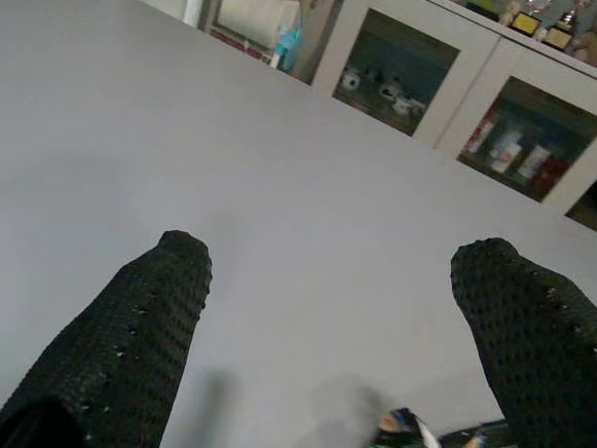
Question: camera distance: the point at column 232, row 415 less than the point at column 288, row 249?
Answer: Yes.

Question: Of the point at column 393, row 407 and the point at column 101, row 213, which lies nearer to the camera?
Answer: The point at column 393, row 407.

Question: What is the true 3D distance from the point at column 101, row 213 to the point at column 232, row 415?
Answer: 0.130 meters.

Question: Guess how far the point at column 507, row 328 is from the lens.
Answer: 0.080 meters.

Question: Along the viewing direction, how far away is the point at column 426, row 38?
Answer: 0.918 meters.

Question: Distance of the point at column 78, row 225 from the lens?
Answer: 0.209 meters.

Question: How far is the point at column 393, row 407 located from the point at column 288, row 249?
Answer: 0.110 meters.

